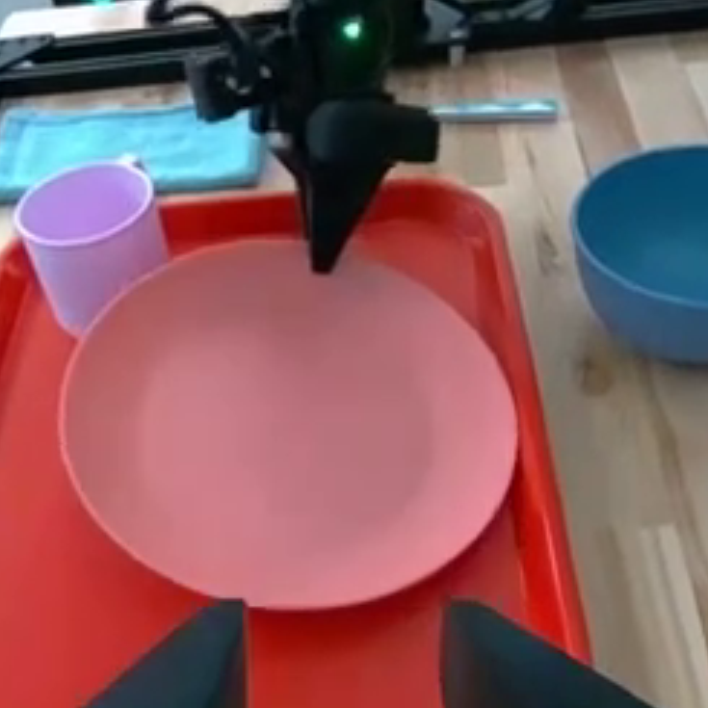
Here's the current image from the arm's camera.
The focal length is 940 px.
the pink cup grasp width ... 8.6 centimetres
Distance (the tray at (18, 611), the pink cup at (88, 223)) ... 27.6 centimetres
